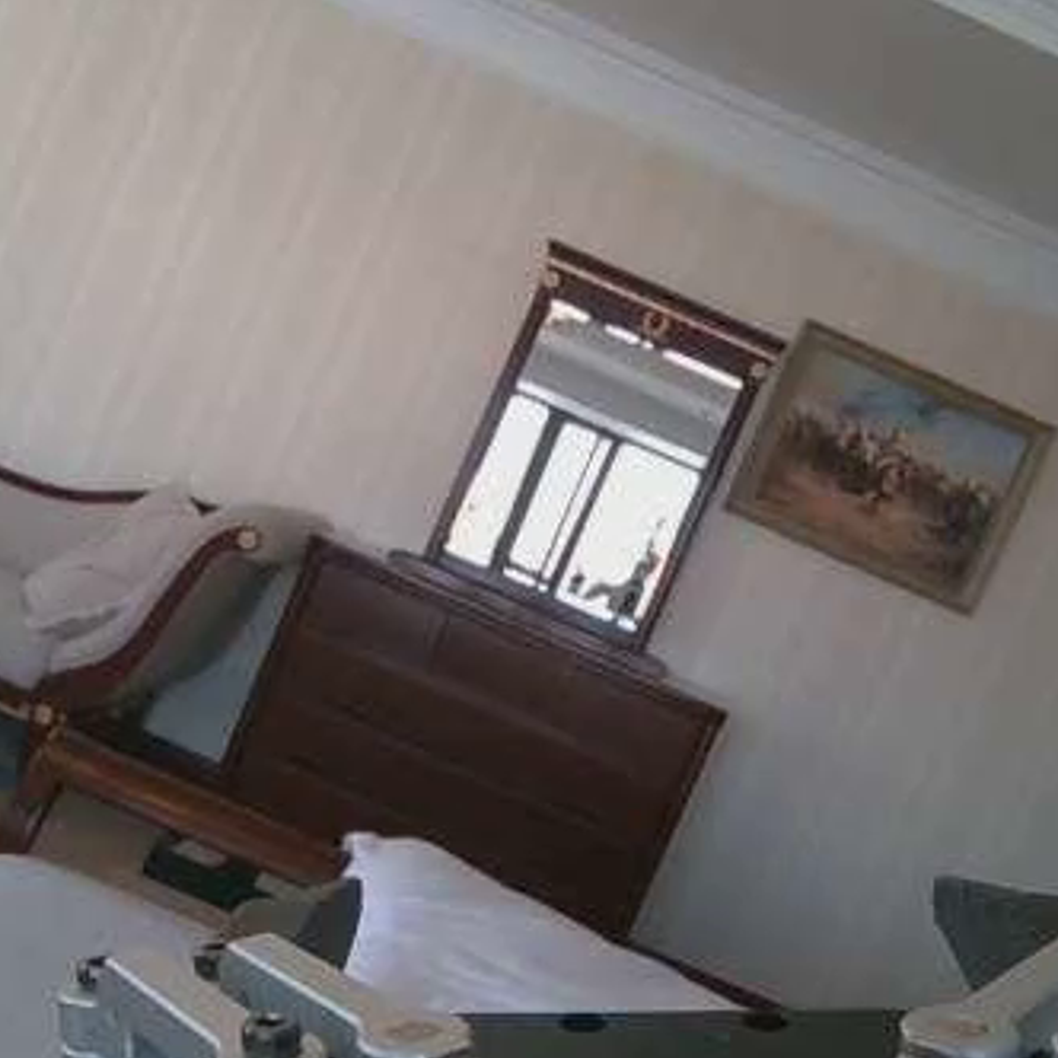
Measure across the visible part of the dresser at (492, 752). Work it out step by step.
Real span: about 114.1 cm
Edges: (265, 660), (672, 826)
Span in the image = sqrt((672 - 265)^2 + (826 - 660)^2) = 440 px
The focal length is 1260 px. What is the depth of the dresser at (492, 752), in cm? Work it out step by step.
Depth = focal length * real span / span in the image = 1260 * 114.1 / 440 = 326.7 cm
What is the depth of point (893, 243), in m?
3.666
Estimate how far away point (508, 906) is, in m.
1.677
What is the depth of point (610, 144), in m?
3.647
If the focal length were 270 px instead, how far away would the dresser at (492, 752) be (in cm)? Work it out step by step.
Depth = focal length * real span / span in the image = 270 * 114.1 / 440 = 70.0 cm
